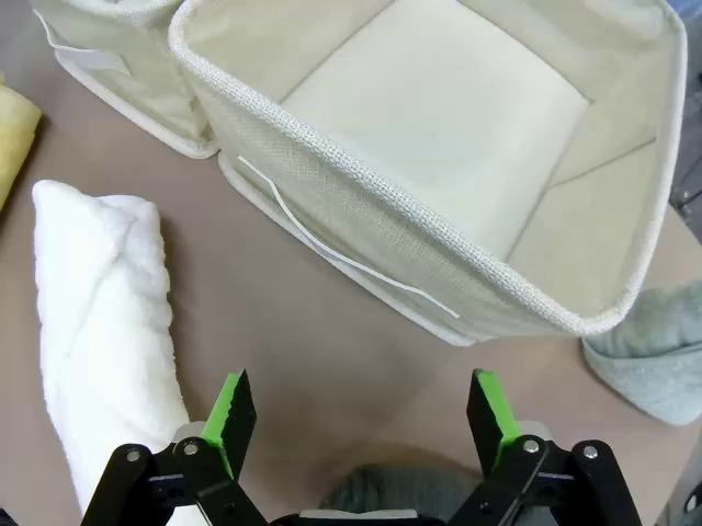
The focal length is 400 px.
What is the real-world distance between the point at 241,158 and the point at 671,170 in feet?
0.698

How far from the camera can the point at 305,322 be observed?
25.1 cm

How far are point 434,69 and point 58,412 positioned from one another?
1.142ft

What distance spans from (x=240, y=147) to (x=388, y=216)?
0.085 meters

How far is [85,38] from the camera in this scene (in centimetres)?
16.5

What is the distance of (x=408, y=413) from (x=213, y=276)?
156mm

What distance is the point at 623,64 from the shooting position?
242 mm

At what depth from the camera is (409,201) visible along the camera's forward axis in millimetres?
121

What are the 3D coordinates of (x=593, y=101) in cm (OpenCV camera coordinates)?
(22.6, -16.1, 30.2)

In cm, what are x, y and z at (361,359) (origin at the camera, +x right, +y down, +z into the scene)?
(0.5, 5.6, 25.2)

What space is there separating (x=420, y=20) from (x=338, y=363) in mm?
292

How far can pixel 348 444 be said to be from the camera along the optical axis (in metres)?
0.242

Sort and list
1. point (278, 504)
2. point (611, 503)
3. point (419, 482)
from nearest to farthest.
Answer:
point (611, 503) → point (419, 482) → point (278, 504)

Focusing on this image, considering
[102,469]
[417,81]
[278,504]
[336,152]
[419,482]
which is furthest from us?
[417,81]

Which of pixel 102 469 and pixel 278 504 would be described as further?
pixel 278 504

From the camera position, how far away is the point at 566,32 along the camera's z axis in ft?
0.865

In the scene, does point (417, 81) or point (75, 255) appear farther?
point (417, 81)

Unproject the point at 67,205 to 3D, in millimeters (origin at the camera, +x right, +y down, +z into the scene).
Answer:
(-148, -35, 167)

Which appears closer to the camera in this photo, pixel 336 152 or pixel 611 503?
pixel 611 503

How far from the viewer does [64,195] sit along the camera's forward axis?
0.169 meters

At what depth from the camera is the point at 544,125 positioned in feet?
0.976

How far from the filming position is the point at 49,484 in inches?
8.05

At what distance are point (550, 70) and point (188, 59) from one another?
32.9cm
